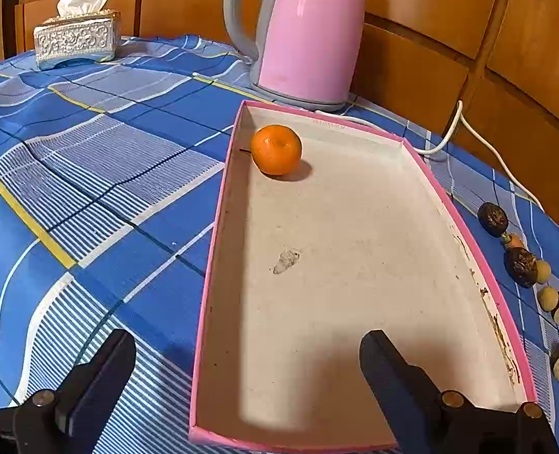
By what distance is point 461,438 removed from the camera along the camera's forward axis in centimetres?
5.4

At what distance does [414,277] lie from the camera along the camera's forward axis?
0.680ft

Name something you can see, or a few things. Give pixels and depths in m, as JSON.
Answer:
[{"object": "pink kettle", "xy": [303, 25], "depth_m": 0.331}, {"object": "silver tissue box", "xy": [78, 38], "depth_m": 0.424}, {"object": "pink-rimmed tray", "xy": [433, 187], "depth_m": 0.271}]

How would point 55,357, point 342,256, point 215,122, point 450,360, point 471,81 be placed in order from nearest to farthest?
point 55,357, point 450,360, point 342,256, point 215,122, point 471,81

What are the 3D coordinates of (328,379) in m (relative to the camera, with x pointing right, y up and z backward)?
(0.025, -0.074, -0.140)

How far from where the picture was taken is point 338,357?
0.15 metres

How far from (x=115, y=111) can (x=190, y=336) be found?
0.975 feet

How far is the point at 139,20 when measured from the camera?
63.1 cm

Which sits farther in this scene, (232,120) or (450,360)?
(232,120)

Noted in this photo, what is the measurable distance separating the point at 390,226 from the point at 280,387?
16.1cm

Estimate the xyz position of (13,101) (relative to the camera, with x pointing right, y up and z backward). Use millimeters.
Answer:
(-373, 190, -303)

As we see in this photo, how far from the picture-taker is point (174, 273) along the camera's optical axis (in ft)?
0.54

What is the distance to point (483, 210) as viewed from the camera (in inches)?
12.44

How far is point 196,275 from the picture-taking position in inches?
6.60

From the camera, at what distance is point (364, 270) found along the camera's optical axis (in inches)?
7.95

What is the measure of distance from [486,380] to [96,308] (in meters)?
0.24

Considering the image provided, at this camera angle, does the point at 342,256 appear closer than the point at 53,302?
No

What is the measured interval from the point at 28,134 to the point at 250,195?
0.24 meters
